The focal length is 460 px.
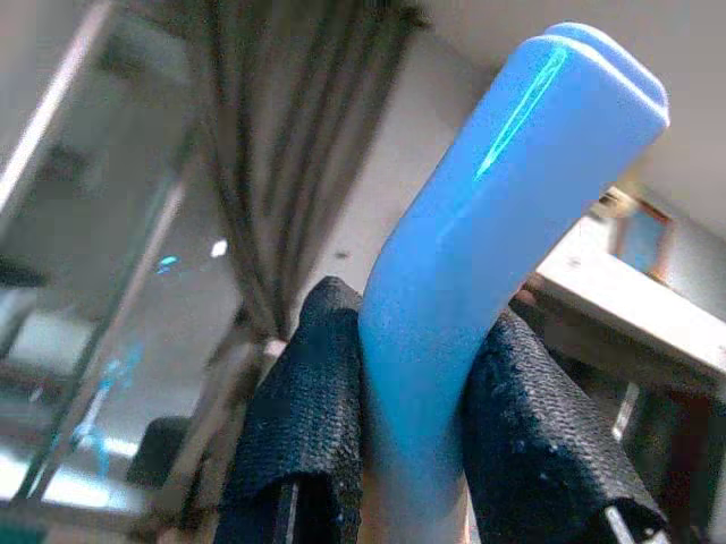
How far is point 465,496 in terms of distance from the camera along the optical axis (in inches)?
3.32

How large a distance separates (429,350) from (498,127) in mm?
35

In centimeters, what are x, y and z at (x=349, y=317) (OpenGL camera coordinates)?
(-0.2, -0.9, -8.0)

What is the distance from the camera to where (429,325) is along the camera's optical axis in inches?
2.72

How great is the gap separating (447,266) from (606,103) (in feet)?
0.10

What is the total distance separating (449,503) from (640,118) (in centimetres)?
7.1

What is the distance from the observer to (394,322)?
7.0 cm

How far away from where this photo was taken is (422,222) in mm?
71

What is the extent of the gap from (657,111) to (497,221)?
1.31 inches

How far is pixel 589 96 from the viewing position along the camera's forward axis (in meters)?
0.06

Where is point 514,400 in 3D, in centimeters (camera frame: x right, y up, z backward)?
(2.0, -1.8, -6.2)

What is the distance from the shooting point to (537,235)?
0.07 m

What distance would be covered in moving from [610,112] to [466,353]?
0.131ft

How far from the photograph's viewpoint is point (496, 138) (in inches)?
2.61

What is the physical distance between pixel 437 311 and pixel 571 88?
36 mm

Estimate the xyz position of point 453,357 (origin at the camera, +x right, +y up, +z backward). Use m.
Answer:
(0.014, -0.014, -0.071)

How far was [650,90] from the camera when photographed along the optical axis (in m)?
0.07

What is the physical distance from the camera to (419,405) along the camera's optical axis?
0.07 m
